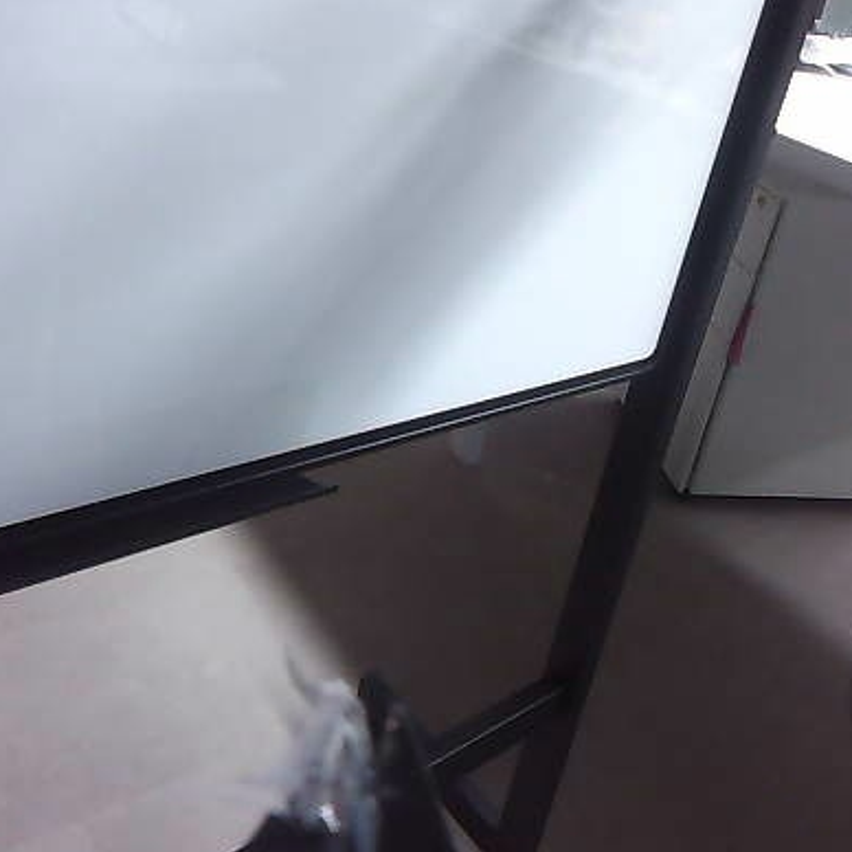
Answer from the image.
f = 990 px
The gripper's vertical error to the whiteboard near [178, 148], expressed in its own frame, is 2 inches down.
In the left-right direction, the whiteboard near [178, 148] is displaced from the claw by 4 inches left.
